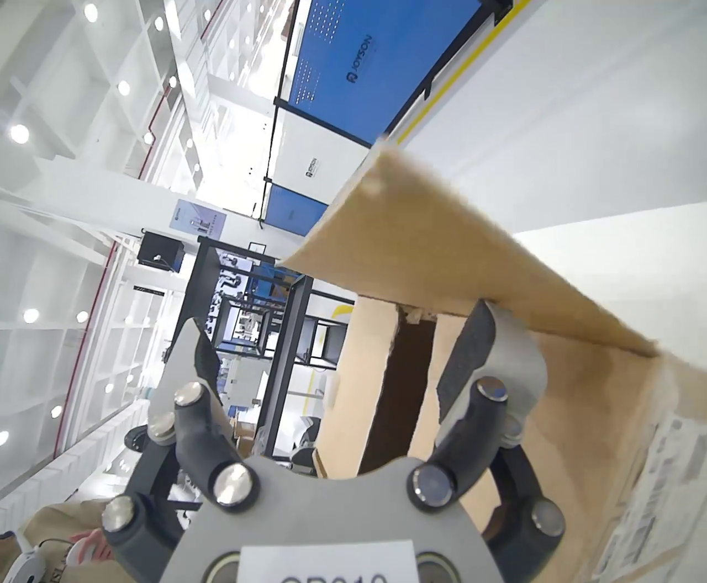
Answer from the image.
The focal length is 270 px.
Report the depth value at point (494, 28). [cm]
146.7 cm.
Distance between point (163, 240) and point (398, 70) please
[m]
3.227 m.
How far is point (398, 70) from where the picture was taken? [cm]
196.8 cm.
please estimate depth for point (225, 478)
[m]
0.060 m.
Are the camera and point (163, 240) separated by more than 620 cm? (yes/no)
No.
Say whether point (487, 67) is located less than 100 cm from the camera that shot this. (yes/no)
No.
